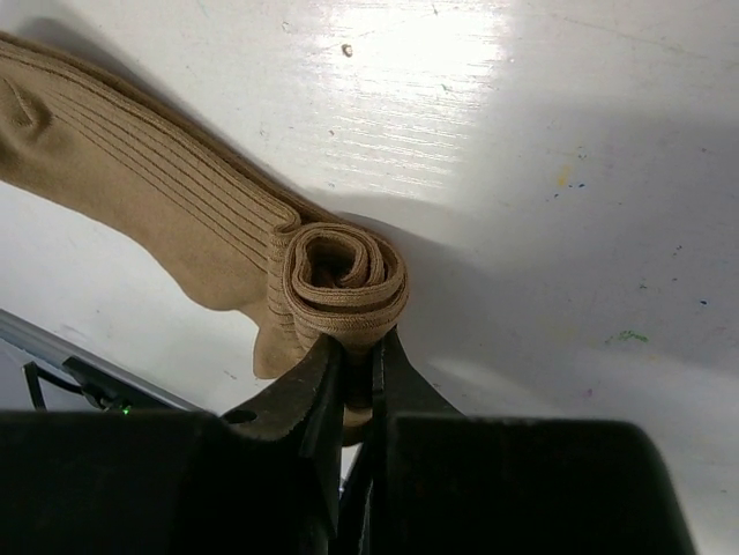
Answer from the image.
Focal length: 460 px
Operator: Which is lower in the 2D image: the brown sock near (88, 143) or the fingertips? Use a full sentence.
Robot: In the 2D image, the fingertips appear lower than the brown sock near (88, 143).
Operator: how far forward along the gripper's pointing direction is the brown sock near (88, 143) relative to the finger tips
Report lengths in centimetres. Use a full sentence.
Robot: The fingertips would draw even with the brown sock near (88, 143) after a forward move of 5.8 cm.
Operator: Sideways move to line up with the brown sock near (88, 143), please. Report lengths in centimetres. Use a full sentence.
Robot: The TCP must translate sideways to align with the brown sock near (88, 143), by 10.0 cm left.
